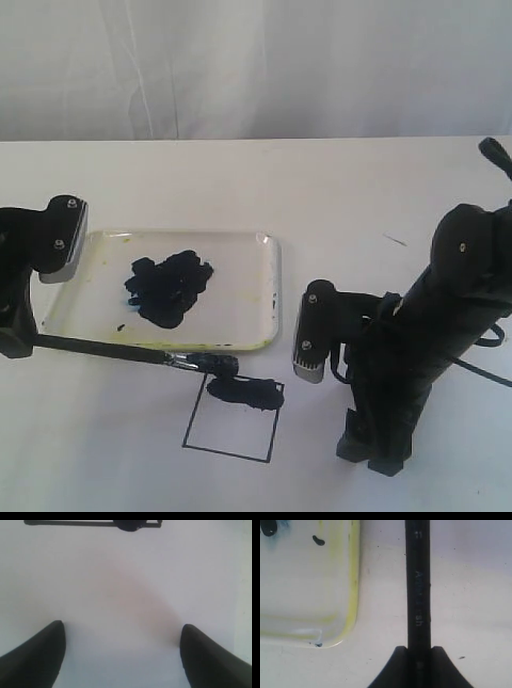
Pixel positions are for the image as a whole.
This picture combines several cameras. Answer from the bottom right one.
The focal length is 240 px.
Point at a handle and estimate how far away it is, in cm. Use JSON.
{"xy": [418, 580], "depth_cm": 10.7}
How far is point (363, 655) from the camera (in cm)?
21.2
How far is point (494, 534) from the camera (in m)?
0.18
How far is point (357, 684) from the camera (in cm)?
21.9
